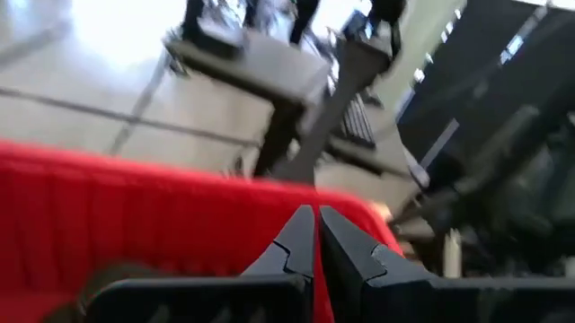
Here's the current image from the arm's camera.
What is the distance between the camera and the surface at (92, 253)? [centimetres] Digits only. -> 30.0
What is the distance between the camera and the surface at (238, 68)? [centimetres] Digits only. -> 76.0
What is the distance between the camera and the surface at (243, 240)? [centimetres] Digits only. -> 34.5
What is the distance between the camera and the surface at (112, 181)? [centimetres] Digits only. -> 25.9
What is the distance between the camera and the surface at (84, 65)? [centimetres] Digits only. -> 223.7
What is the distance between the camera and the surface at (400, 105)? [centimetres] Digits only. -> 364.5
